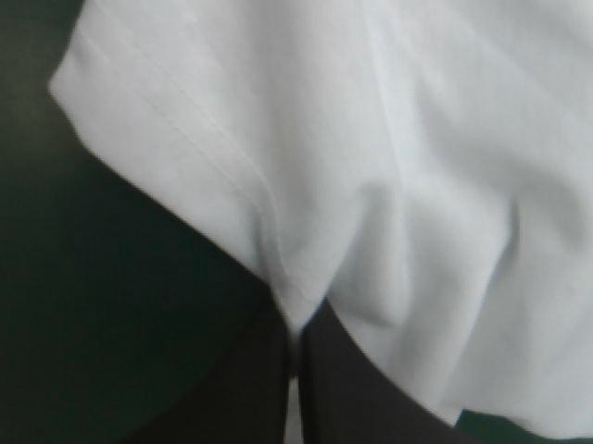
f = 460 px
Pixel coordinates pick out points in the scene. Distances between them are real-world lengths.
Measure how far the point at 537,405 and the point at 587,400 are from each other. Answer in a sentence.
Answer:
From the point at 537,405 to the point at 587,400 it is 16 millimetres.
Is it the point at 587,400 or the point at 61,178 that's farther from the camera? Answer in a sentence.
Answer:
Of the point at 587,400 and the point at 61,178, the more distant from the viewpoint is the point at 587,400.
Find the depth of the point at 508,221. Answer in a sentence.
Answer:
Measured from the camera, the point at 508,221 is 112 millimetres away.
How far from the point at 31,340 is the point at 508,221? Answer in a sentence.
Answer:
The 3D distance between the point at 508,221 and the point at 31,340 comes to 117 millimetres.
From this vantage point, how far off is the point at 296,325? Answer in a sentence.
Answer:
The point at 296,325 lies at roughly 100 millimetres from the camera.
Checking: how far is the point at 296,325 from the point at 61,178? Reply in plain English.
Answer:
Straight-line distance, the point at 296,325 to the point at 61,178: 57 millimetres.
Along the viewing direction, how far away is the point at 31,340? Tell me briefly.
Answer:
The camera depth at the point at 31,340 is 109 millimetres.
